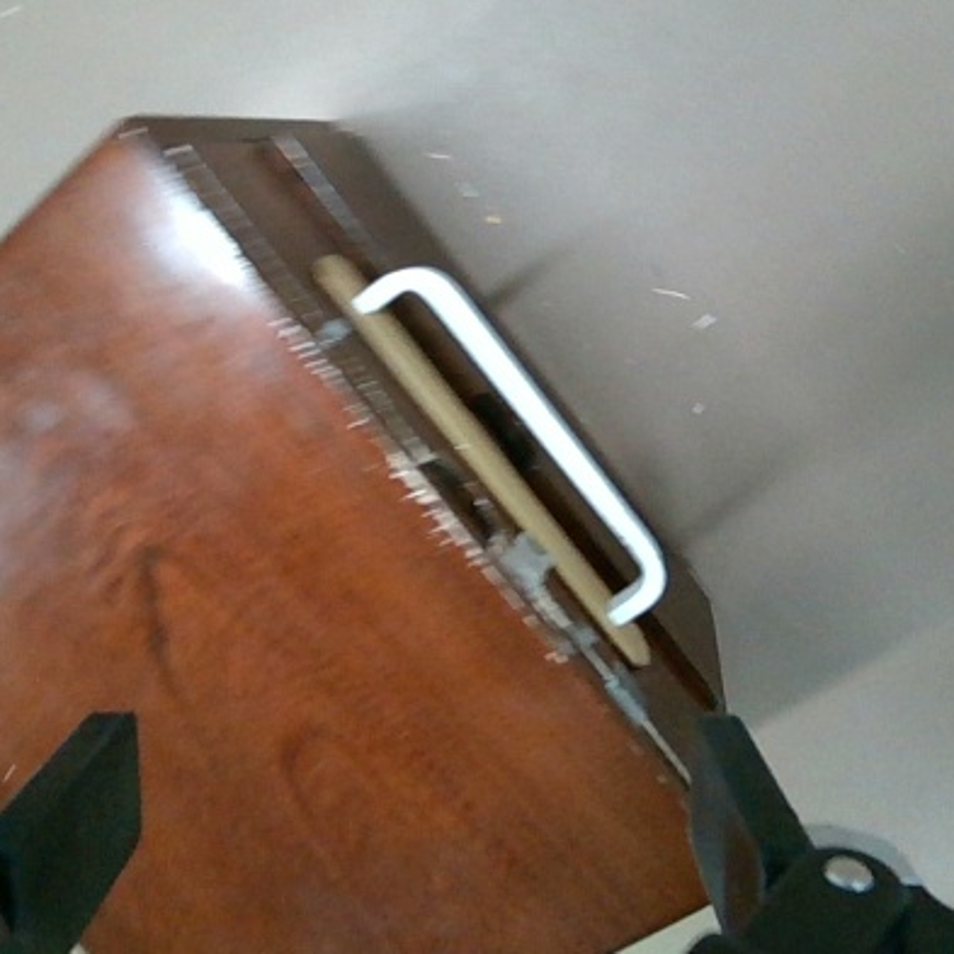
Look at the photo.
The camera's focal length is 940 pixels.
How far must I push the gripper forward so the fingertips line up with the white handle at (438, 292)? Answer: around 20 centimeters
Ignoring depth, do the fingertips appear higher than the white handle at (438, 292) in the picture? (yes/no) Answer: no
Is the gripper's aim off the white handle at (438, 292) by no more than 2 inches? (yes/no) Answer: no
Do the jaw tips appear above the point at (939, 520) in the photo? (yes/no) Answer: no
